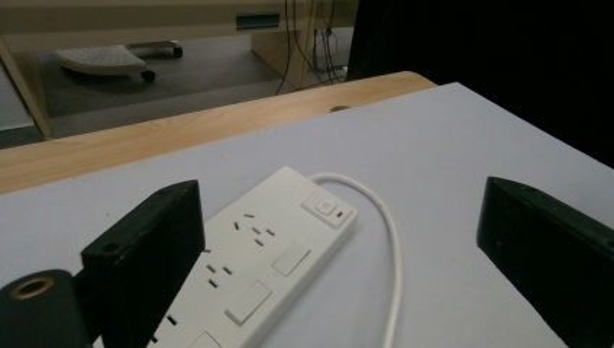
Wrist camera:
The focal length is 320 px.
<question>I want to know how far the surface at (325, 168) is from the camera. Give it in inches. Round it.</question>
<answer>Depth: 14 inches.</answer>
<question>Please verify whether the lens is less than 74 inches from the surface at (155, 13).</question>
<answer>Yes.</answer>
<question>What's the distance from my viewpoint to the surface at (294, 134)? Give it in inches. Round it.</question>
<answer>Roughly 15 inches from the viewpoint.</answer>
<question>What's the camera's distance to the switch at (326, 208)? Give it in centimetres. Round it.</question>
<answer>27 centimetres from the camera.</answer>
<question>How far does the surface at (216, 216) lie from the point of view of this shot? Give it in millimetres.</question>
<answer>Close to 248 millimetres.</answer>
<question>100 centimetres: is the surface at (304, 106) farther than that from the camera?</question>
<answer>No.</answer>
